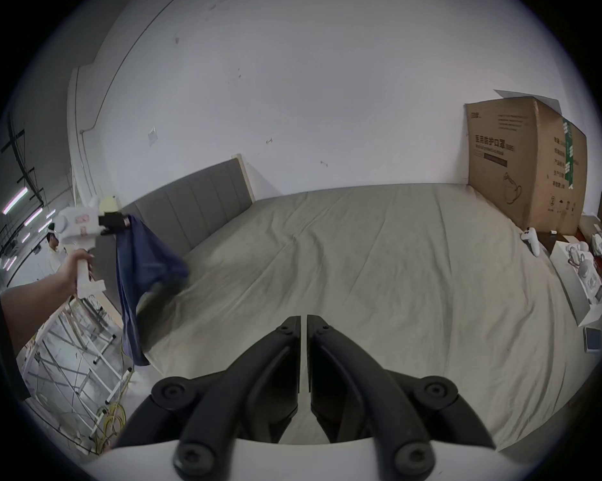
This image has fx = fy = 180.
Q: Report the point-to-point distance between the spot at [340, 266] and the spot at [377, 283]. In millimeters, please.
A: 111 mm
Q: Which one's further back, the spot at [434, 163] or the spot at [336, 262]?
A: the spot at [434, 163]
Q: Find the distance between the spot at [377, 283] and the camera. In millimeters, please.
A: 379 mm
